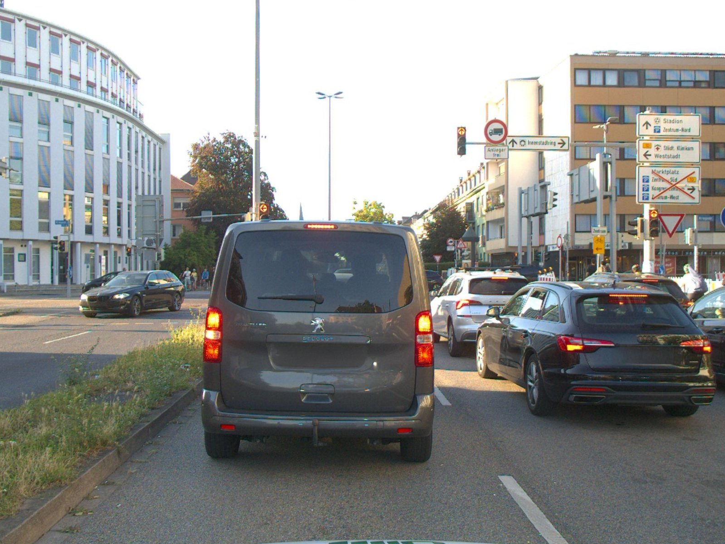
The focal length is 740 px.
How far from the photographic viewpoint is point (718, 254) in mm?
61663

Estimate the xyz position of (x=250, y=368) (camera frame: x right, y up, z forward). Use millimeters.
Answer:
(-835, -680, 5452)

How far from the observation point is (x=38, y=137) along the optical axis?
59843 millimetres

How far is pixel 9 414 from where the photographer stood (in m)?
6.74

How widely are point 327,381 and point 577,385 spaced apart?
307 cm

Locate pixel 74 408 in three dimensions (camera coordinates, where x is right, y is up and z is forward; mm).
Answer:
(-2720, -1232, 6906)

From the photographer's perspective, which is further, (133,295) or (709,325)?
(133,295)

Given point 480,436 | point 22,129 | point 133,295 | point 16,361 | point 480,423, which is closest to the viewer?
point 480,436

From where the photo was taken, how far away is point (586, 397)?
739cm

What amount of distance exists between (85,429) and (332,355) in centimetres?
200

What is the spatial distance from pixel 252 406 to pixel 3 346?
1198cm

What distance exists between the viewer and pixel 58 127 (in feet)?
202

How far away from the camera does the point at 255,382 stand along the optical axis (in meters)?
5.46

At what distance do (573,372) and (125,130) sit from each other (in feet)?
228

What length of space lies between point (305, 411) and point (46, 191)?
2405 inches

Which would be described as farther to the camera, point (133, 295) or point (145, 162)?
point (145, 162)

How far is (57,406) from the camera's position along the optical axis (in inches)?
274

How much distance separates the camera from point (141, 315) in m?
24.5

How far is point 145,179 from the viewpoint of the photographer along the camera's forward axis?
77359 millimetres

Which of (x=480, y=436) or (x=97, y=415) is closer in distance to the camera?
(x=97, y=415)

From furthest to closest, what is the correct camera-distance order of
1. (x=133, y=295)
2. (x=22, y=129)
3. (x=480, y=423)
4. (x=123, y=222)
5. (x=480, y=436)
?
(x=123, y=222) > (x=22, y=129) > (x=133, y=295) > (x=480, y=423) > (x=480, y=436)

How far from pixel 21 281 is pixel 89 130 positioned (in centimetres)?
1404

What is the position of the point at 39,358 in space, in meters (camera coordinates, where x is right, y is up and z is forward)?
(-5.80, -1.49, 13.12)
